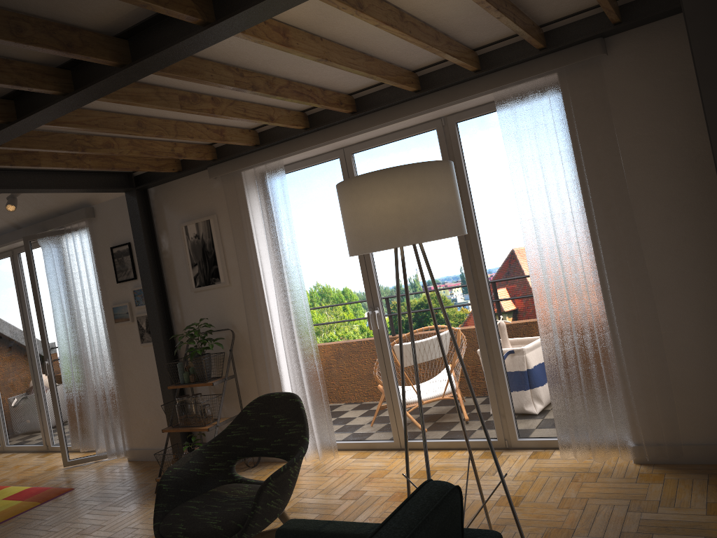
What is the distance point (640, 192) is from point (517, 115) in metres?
0.80

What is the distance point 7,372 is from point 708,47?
7.62 m

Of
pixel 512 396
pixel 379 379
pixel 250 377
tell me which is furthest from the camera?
pixel 250 377

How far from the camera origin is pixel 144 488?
15.7 feet

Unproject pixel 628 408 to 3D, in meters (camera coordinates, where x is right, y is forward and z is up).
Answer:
(1.51, 3.48, -0.93)

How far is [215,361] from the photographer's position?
16.7 ft

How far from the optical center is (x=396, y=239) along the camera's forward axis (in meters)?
2.16

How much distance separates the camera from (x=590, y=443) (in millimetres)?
3572

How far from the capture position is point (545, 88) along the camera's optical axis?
3.57 m

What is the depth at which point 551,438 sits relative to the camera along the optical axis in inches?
156

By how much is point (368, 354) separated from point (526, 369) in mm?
1176

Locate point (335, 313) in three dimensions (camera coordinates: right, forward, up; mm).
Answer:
(-179, 4736, -541)

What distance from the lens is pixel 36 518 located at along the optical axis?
4.56m

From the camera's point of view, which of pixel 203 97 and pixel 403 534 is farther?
pixel 203 97

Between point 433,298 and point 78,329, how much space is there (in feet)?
11.8

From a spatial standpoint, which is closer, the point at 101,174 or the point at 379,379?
the point at 379,379

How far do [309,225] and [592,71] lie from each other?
7.57 feet

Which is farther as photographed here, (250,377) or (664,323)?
(250,377)

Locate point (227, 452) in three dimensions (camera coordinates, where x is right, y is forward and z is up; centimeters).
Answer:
(-66, 316, -107)

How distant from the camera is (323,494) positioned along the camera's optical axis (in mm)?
3928

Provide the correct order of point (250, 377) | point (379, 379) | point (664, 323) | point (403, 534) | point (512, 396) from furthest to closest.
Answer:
1. point (250, 377)
2. point (379, 379)
3. point (512, 396)
4. point (664, 323)
5. point (403, 534)

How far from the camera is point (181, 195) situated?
5140 mm

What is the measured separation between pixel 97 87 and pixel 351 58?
48.1 inches
